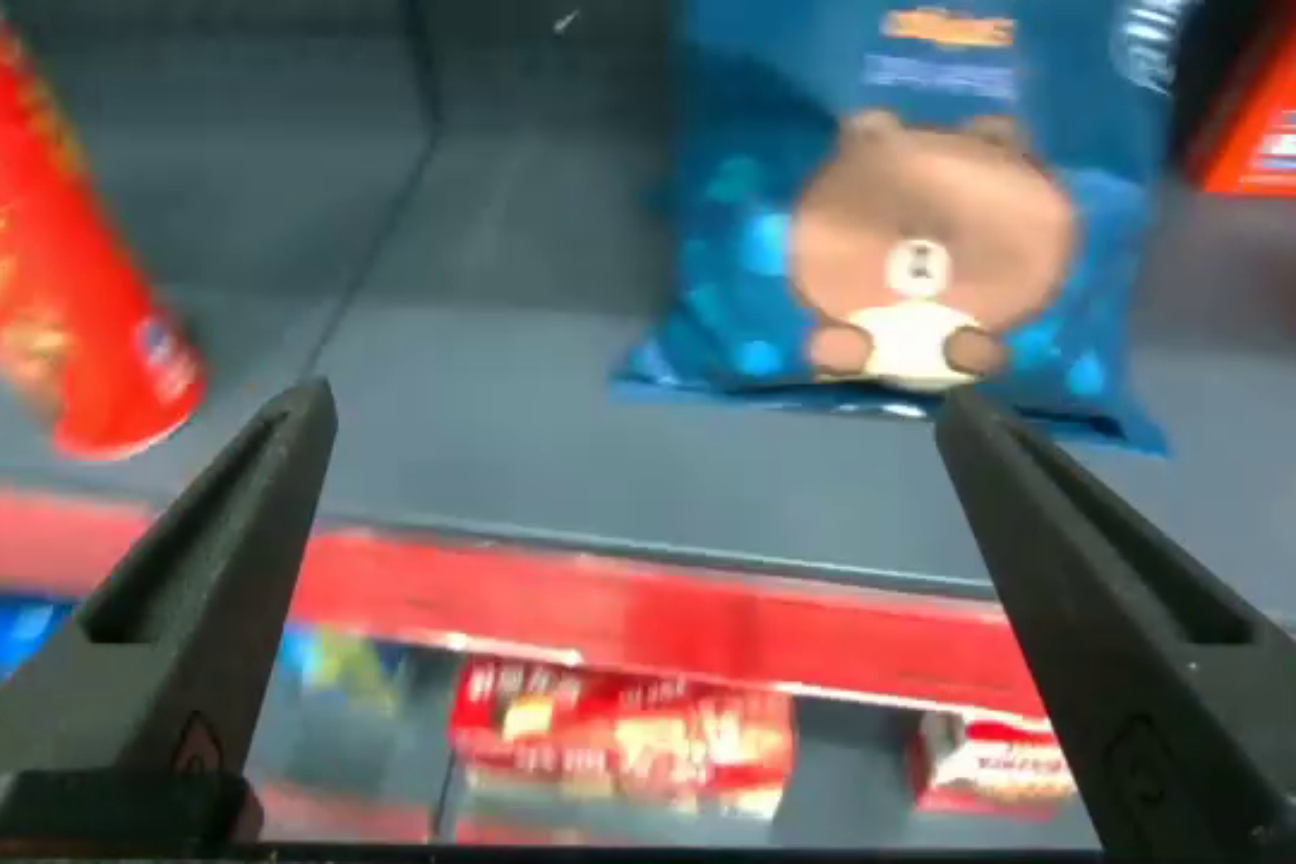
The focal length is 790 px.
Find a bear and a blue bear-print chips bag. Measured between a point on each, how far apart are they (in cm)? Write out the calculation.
Bear: pixel (934, 217), depth ≈ 24.7 cm
Blue bear-print chips bag: pixel (922, 142), depth ≈ 24.0 cm
Offset across the image ≈ 2.2 cm
Depth offset = 24.7 - 24.0 = 0.7 cm
Distance = sqrt(offset across the image^2 + depth offset^2) = sqrt(2.2^2 + 0.7^2) = 2.3 cm
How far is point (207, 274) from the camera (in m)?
0.396
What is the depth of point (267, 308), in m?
0.376
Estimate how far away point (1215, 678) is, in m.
0.071
